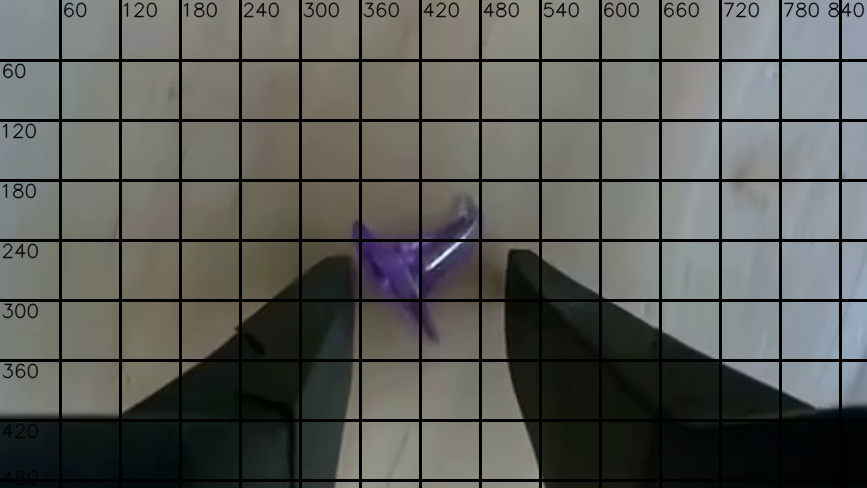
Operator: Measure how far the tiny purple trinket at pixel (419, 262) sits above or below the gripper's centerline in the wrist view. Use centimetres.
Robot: up 0.6
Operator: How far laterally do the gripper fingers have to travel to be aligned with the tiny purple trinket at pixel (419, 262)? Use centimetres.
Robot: left 0.4
